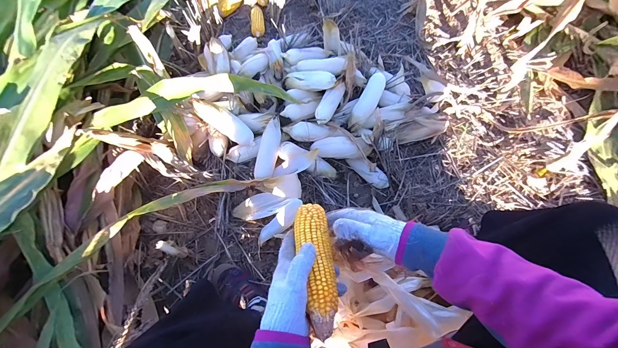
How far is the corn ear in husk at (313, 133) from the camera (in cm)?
88.8
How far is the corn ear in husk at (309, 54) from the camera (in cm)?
103.4
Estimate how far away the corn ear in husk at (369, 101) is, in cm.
94.9
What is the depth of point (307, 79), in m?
0.92
